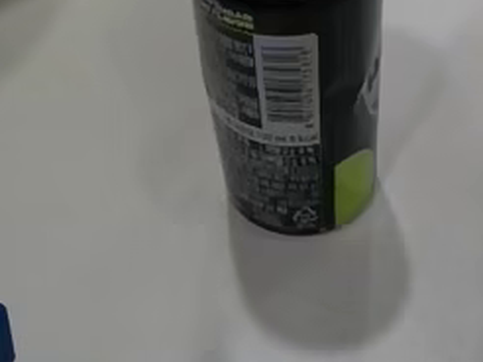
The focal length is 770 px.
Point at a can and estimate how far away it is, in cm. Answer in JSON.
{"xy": [289, 0], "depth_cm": 18.7}
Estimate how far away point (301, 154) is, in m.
0.223
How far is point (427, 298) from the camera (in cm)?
23.9
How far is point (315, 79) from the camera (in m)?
0.204
